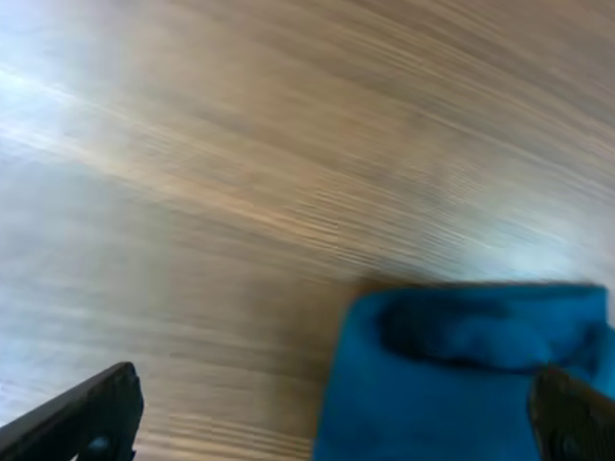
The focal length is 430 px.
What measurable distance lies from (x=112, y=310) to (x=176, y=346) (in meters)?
0.040

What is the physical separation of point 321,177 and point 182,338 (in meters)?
0.124

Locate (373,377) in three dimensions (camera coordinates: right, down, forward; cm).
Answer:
(4.4, 9.8, 27.9)

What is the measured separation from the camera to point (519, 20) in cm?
27.0

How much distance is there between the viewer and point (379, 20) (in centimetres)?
25.1

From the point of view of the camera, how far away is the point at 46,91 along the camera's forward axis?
0.726 ft

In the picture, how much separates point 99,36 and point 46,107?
44 mm

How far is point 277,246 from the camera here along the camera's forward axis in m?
0.257

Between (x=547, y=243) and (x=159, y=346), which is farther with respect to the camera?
(x=547, y=243)

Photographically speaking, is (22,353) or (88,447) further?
(22,353)

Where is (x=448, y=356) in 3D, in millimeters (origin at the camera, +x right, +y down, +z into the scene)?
(99, 88, 290)

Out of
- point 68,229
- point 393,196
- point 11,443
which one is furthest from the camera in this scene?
point 393,196

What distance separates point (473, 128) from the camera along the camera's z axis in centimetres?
27.3

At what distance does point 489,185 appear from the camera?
0.282 m

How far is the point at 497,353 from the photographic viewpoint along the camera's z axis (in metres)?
0.296

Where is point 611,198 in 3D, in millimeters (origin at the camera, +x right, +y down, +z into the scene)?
(231, -24, 306)

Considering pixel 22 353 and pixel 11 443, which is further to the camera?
pixel 22 353

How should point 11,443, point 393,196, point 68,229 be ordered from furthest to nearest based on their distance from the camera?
point 393,196 > point 68,229 > point 11,443

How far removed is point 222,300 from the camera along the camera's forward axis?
254mm

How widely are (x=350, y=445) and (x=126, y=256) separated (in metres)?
0.187

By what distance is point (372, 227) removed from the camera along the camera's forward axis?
10.55 inches

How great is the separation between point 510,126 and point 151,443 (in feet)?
0.993

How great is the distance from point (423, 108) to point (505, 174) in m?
0.076
